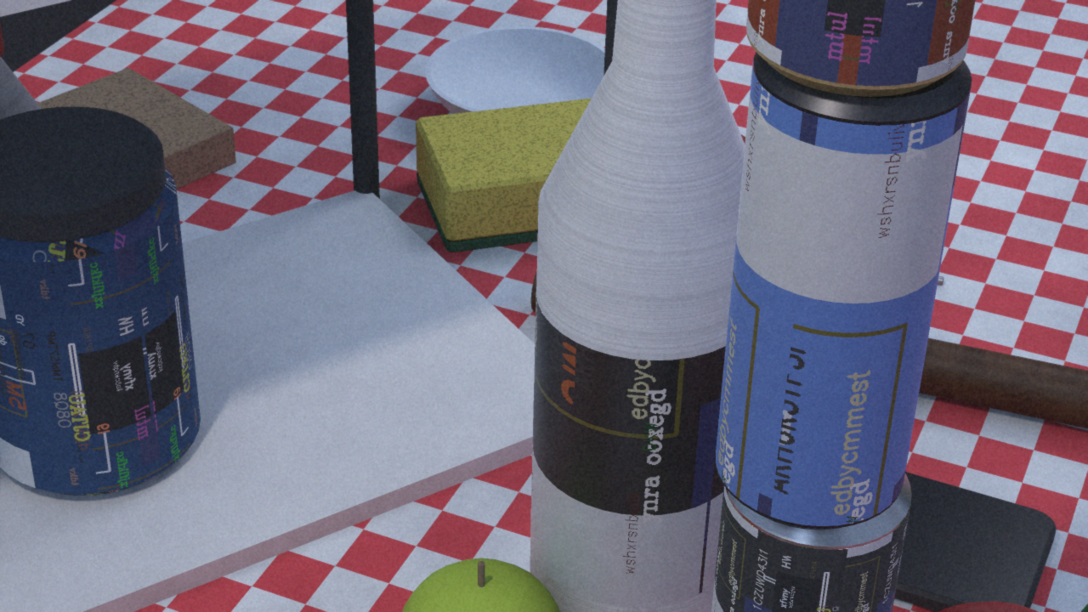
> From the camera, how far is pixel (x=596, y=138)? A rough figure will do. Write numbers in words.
Five hundred ninety-three millimetres.
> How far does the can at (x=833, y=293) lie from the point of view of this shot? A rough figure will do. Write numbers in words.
Four hundred sixty-eight millimetres.
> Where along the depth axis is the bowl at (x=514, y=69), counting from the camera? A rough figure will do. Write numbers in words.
One thousand seventy-four millimetres.
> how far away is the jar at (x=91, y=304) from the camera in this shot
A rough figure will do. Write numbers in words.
Seven hundred six millimetres.
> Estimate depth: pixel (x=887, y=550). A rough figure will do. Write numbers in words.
Five hundred twenty-eight millimetres.
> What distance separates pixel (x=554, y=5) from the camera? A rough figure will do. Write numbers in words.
One thousand one hundred sixty-three millimetres.
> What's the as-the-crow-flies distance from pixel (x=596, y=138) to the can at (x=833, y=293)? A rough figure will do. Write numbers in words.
One hundred forty-six millimetres.
